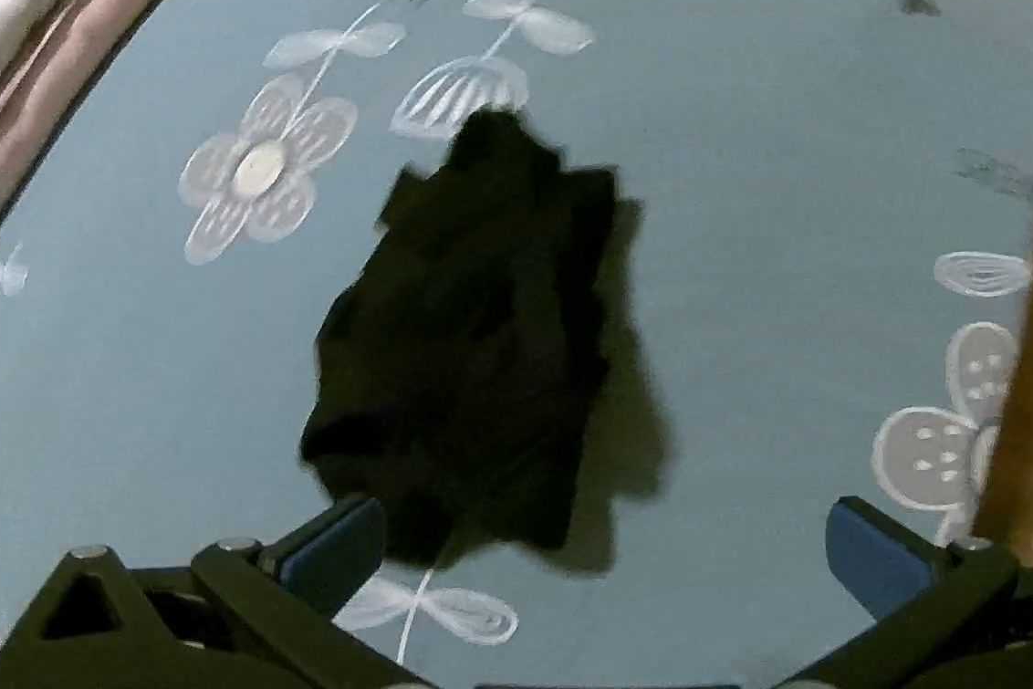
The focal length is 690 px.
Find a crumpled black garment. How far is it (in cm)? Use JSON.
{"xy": [468, 344], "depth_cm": 39.1}
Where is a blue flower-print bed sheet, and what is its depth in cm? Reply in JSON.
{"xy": [751, 118], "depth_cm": 49.8}
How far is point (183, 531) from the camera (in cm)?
43.0
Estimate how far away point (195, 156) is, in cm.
55.3
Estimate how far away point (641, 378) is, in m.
0.439
